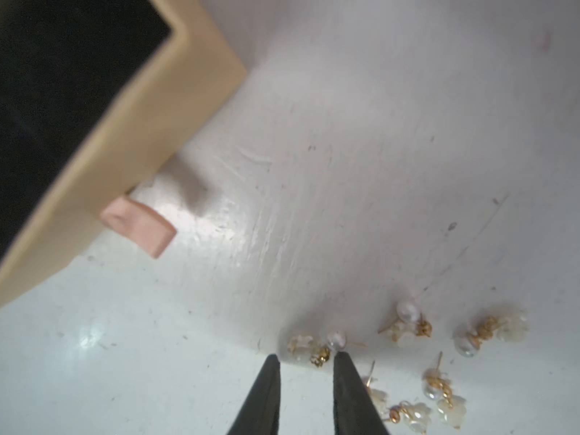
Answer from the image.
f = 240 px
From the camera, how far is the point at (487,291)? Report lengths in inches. 3.4 inches
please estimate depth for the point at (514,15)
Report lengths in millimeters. 60 millimeters
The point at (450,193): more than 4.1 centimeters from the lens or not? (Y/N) Y
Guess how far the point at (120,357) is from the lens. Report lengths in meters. 0.099 meters
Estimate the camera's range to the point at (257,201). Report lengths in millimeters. 76 millimeters
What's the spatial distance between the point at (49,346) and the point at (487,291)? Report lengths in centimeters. 17.2 centimeters
